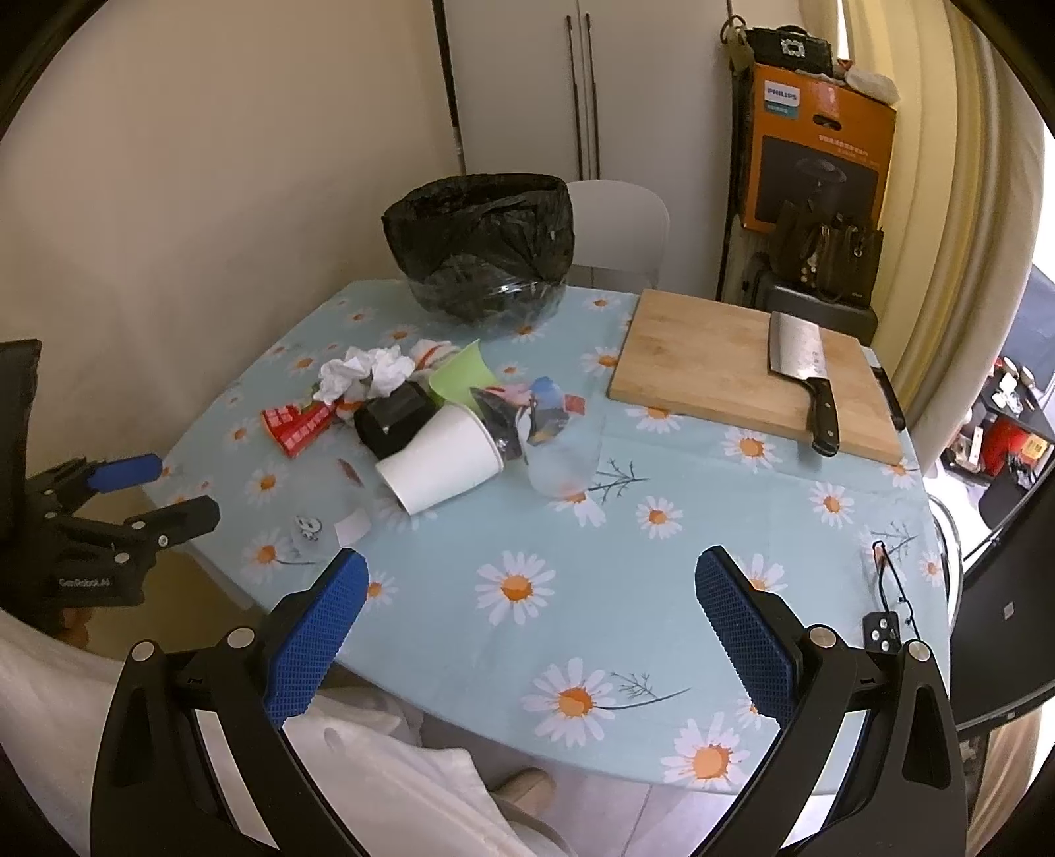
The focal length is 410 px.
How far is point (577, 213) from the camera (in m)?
1.04
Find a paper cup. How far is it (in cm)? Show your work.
Position in the image: (452, 453)
Edge pixels: (395, 494), (485, 428)
Apparent span = √((485 − 395)² + (494 − 428)²) = 112 px
Actual span ≈ 9.1 cm
Distance = focal length × actual span / apparent span = 410 × 9.1 / 112 = 33.3 cm
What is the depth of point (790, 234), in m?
0.76
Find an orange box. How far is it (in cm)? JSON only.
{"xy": [800, 162], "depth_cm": 70.7}
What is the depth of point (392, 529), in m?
0.34
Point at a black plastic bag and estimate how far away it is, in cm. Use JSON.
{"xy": [485, 248], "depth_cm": 41.2}
